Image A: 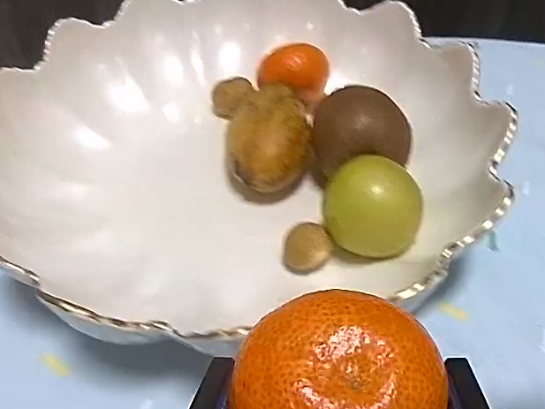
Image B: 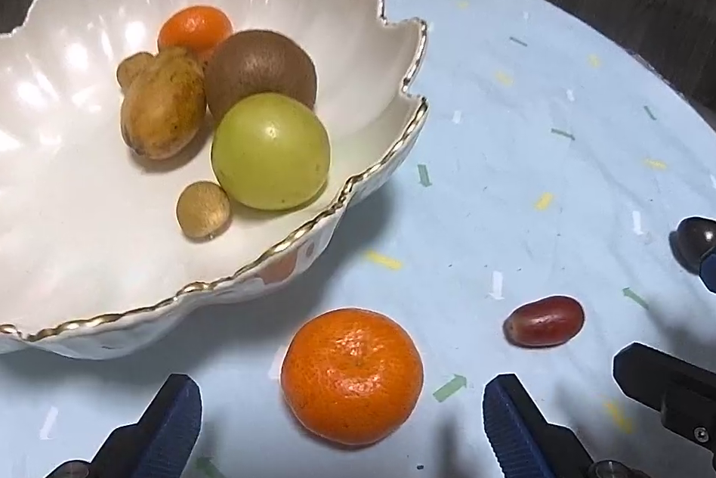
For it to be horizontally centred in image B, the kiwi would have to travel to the right.
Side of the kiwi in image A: right.
